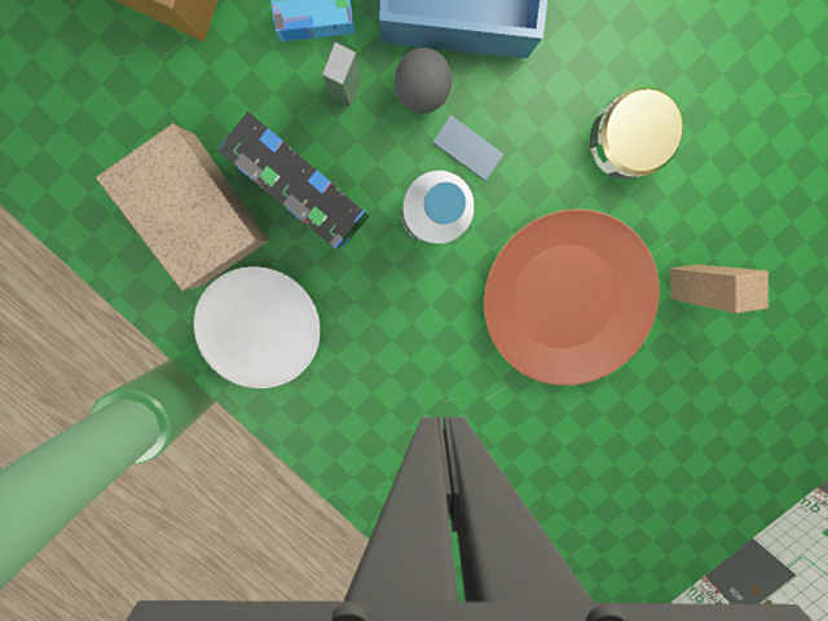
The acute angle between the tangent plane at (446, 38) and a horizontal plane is 90 degrees.
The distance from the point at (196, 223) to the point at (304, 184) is 12.1 cm.
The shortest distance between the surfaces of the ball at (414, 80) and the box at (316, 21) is 5.9 cm.
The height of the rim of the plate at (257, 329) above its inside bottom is 0.9 cm.
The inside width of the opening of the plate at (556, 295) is 19.3 cm.
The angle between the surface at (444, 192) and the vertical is 90 degrees.
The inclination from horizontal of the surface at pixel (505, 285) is 25 degrees.
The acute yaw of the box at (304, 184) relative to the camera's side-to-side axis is 41 degrees.
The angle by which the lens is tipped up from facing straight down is 10 degrees.
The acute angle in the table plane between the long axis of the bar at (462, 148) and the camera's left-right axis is 34 degrees.
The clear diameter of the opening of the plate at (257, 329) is 13.4 cm.
